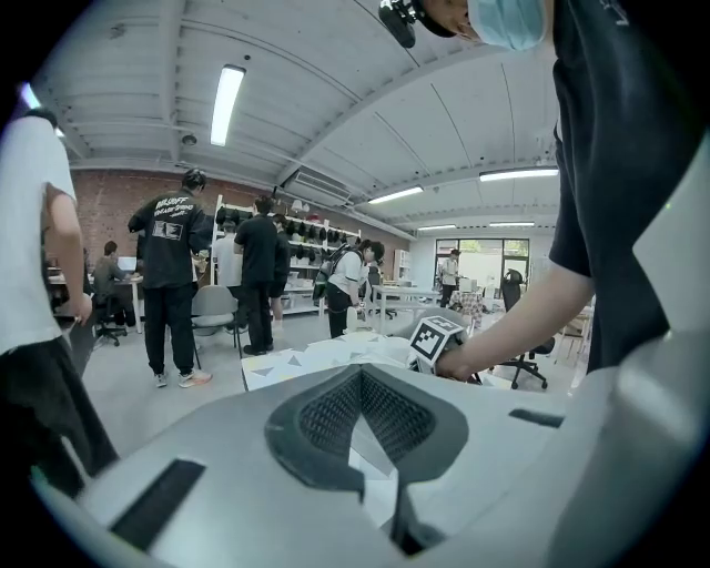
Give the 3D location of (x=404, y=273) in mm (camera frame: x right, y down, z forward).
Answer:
(1513, -315, 5173)

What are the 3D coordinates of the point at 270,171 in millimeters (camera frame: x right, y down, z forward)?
(-1786, -2324, 2866)

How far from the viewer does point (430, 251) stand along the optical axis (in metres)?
5.08

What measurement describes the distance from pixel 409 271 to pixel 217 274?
17.017 ft

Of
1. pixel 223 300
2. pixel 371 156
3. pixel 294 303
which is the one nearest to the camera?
pixel 223 300

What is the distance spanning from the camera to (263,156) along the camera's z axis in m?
2.37

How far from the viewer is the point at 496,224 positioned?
12.715 feet

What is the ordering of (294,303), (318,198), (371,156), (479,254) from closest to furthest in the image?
(371,156) < (294,303) < (318,198) < (479,254)

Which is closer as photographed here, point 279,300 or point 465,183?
point 279,300

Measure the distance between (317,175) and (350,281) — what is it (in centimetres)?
246.7

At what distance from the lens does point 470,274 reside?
505.4 cm

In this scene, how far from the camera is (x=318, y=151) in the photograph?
2338 millimetres

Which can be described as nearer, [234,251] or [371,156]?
[234,251]

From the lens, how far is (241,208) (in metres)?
2.23

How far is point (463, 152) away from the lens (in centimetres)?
192.1

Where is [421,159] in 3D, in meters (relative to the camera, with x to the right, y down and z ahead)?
(1.077, -2.080, 2.323)

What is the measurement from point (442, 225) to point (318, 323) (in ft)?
15.13

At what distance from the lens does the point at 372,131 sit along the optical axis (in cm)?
184.2

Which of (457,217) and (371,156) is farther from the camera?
(457,217)

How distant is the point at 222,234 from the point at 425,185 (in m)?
3.65

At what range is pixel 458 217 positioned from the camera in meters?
4.14

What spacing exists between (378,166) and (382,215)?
7.587 feet

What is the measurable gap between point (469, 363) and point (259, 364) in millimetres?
601
